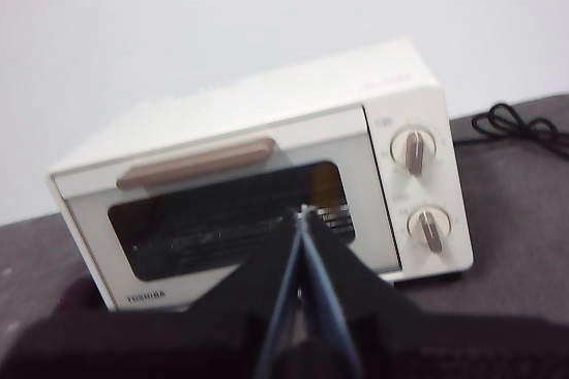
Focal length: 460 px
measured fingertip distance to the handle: 25.3 centimeters
